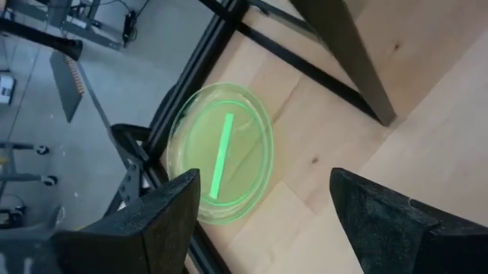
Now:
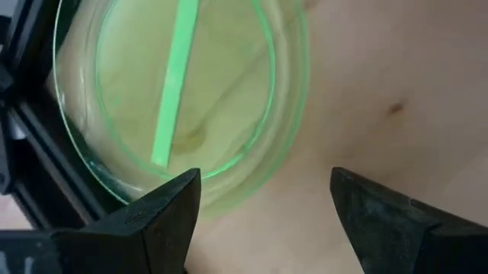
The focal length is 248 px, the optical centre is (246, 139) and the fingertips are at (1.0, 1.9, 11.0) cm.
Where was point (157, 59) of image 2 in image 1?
[214, 144]
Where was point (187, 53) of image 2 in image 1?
[228, 141]
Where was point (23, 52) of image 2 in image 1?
[154, 143]
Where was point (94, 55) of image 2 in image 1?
[186, 143]
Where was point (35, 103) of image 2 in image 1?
[155, 167]
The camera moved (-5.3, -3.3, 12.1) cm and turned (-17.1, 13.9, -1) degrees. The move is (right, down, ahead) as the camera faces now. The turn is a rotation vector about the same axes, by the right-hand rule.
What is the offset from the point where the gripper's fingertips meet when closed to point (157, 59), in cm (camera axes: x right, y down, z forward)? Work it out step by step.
In image 1: (214, 144)
Lens distortion: small, but the point shifts too little to triangulate reliably
Estimated depth: about 13.7 cm
Right of the camera = (x - centre x) * depth / focal length = (157 - 246) * 13.7 / 248 = -4.9 cm
Down from the camera = (y - centre y) * depth / focal length = (59 - 139) * 13.7 / 248 = -4.4 cm
From the fingertips = (right, down, depth) - fingertips = (-4.9, -4.4, 13.7) - (1.0, 1.9, 11.0) = (-5.9, -6.3, 2.7) cm
Between the fingers? no
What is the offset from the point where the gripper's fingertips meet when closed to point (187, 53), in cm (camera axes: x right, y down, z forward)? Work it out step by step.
In image 1: (228, 141)
Lens distortion: small
Corrected for the turn = (228, 141) rotated by (17.1, -13.9, 1) degrees = (163, 62)
Parallax in x = 163 - 187 = -24 px
Pixels from centre = 163 - 246 = -83 px
Depth = (focal length * move right - pixels from centre * move ahead) / parallax = (248 * (-5.3) - (-83) * 12.1) / (-24) = (-1314.4 - (-1004.3)) / (-24) = -310.1 / (-24) = 12.9 cm
Right of the camera = (x - centre x) * depth / focal length = (187 - 246) * 12.9 / 248 = -3.1 cm
Down from the camera = (y - centre y) * depth / focal length = (53 - 139) * 12.9 / 248 = -4.5 cm
From the fingertips = (right, down, depth) - fingertips = (-3.1, -4.5, 12.9) - (1.0, 1.9, 11.0) = (-4.1, -6.4, 1.9) cm
Between the fingers? no
